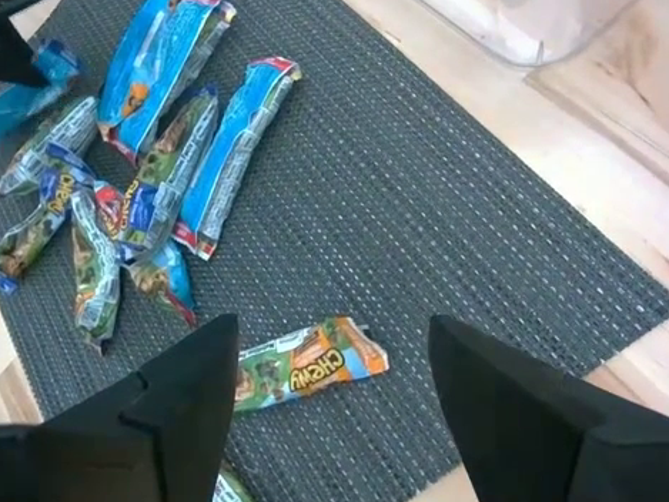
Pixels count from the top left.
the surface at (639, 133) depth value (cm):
23.6
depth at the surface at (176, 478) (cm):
6.4
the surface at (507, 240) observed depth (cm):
24.7
